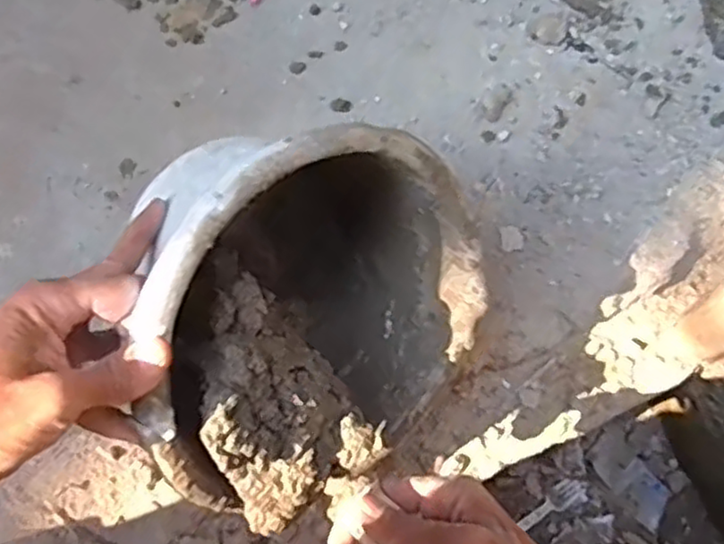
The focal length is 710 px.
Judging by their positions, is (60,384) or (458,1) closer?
(60,384)

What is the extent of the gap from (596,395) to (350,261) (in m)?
0.24

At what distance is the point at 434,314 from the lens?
0.49 metres

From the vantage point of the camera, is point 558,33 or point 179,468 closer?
point 179,468

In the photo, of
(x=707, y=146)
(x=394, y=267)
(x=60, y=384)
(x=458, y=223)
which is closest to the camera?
(x=60, y=384)

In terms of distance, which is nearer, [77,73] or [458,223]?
[458,223]

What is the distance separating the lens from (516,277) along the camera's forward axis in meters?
0.58

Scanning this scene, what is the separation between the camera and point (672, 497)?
2.457 ft

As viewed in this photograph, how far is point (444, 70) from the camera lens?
0.63m

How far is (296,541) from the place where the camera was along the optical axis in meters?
0.56

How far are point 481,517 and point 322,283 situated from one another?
0.778ft

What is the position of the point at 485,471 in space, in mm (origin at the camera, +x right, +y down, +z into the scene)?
(101, 163, 583)

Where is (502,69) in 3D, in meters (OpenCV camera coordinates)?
(0.126, -0.182, 0.635)

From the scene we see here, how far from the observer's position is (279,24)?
649 millimetres

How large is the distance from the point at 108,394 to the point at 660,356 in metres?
0.46

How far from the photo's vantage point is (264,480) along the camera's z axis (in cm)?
40.0

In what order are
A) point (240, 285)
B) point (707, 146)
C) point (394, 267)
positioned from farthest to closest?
point (707, 146), point (394, 267), point (240, 285)

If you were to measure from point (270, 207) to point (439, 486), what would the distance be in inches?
10.27

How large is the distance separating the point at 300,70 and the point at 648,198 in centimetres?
32.3

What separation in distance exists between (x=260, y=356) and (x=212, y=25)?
38.9cm

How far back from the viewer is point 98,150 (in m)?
0.62

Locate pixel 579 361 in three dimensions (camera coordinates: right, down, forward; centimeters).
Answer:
(18.5, 7.5, 60.3)

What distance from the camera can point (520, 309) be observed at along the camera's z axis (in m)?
0.58
